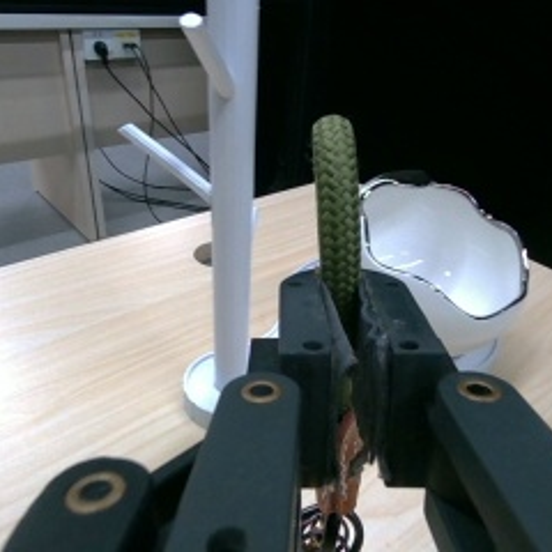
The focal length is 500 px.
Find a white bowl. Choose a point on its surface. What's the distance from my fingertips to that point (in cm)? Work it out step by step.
Where the fingertips would meet: pixel (341, 309), depth: about 11.4 cm
White bowl: pixel (435, 244), depth: about 38.3 cm
Forward = object depth - fingertip depth = 38.3 - 11.4 = 26.9 cm
Right of the fingertips: about 9.5 cm
Down from the fingertips: about -3.2 cm
Straight-line distance = sqrt(forward^2 + right^2 + down^2) = sqrt(26.9^2 + 9.5^2 + (-3.2)^2) = 28.7 cm
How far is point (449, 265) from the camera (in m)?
0.383
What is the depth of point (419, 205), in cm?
36.8
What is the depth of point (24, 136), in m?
1.504
